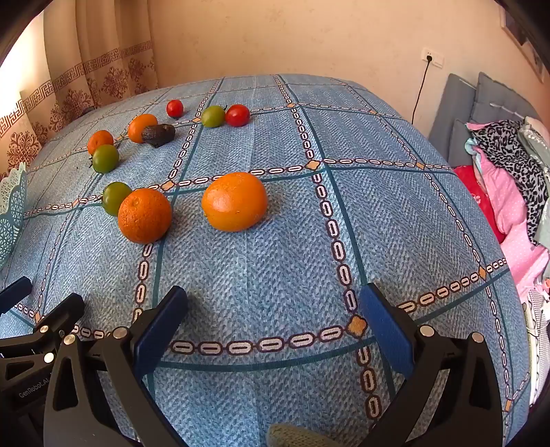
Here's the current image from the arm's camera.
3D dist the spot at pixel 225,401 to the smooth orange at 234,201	4.2 inches
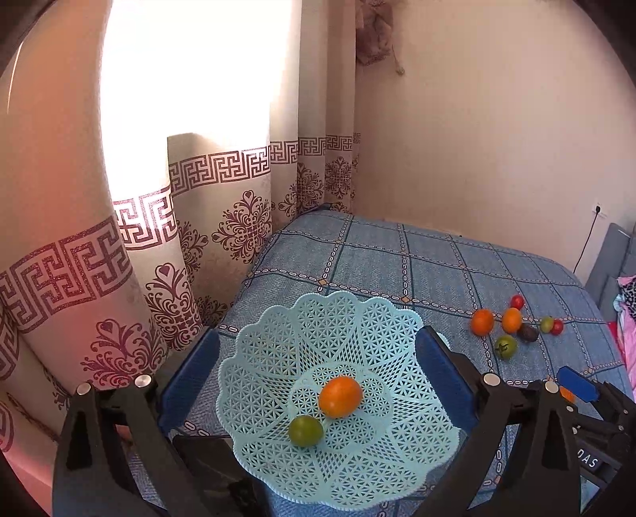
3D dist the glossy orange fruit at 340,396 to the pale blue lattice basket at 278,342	3.4 inches
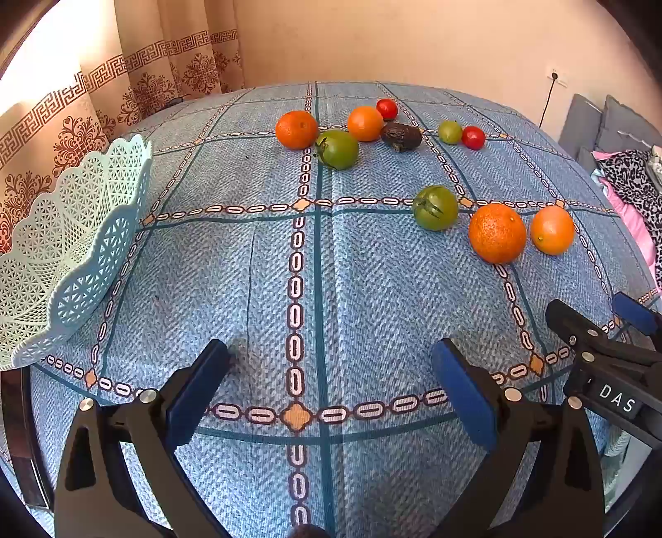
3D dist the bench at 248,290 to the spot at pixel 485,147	11.1 inches
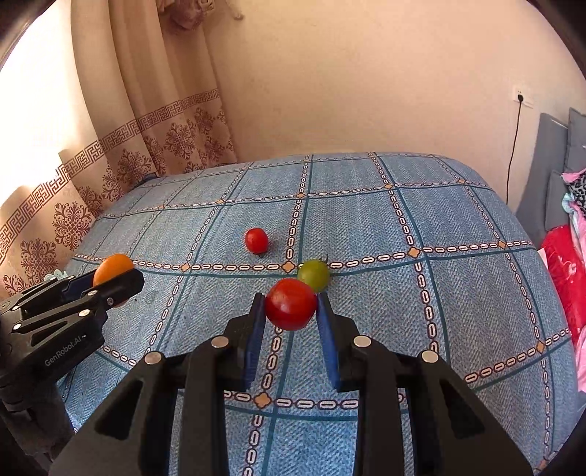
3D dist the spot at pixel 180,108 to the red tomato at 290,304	30.1 inches
